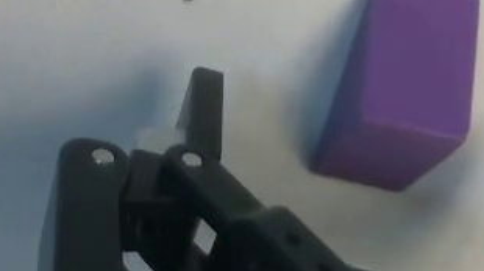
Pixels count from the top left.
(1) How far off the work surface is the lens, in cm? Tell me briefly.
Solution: The camera is at 23.9 cm.
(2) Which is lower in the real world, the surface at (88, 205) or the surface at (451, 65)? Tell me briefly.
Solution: It's the surface at (451, 65).
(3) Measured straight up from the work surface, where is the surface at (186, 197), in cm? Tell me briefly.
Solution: Its height is 8.1 cm.
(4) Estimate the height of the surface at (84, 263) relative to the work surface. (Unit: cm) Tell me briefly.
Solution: Its height is 10.5 cm.
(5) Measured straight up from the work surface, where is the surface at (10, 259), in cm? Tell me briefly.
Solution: It's 0.0 cm up.
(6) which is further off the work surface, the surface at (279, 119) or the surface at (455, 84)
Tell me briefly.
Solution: It's the surface at (455, 84).
